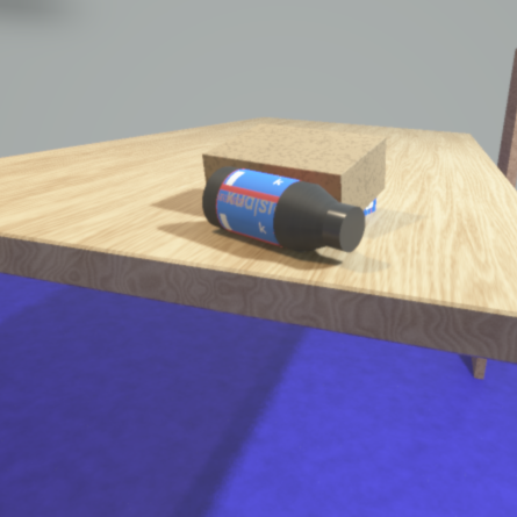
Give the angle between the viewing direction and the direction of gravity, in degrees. 71°
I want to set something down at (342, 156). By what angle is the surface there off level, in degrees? 14°
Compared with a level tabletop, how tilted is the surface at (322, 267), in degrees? 0°
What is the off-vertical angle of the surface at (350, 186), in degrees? 0°
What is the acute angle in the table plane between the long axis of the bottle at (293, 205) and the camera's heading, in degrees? 49°
